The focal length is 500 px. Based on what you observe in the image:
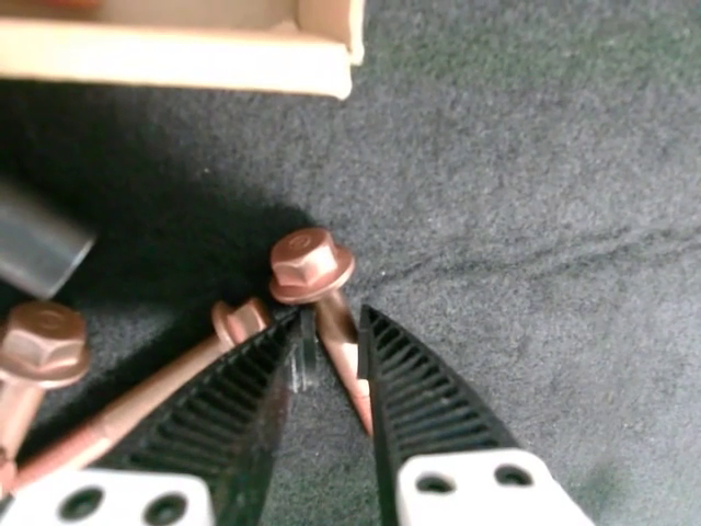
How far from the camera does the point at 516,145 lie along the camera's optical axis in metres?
0.156

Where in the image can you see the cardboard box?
(175,55)

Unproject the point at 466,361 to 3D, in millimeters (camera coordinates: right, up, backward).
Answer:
(46, -38, -181)

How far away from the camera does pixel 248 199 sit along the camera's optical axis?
0.135 meters

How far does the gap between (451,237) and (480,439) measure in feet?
0.276

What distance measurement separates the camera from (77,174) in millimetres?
121

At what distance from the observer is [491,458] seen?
79 millimetres

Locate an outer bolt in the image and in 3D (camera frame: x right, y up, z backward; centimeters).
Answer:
(42, 343), at (-6.1, -1.8, -10.3)

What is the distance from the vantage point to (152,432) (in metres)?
0.086

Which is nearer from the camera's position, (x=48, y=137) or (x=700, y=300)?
(x=48, y=137)

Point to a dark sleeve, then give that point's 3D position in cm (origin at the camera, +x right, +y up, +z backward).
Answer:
(39, 246), at (-6.1, 0.2, -10.2)

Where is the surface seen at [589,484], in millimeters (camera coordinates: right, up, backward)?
(114, -105, -228)

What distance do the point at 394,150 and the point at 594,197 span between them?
3.06 inches

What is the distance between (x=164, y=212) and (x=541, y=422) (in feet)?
0.551

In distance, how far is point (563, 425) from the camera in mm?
208

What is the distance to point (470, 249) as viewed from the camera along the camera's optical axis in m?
0.164

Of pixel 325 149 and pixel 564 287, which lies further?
pixel 564 287

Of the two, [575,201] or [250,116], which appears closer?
[250,116]

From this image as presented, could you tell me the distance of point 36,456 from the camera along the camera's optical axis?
0.129m

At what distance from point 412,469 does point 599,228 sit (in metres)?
0.136
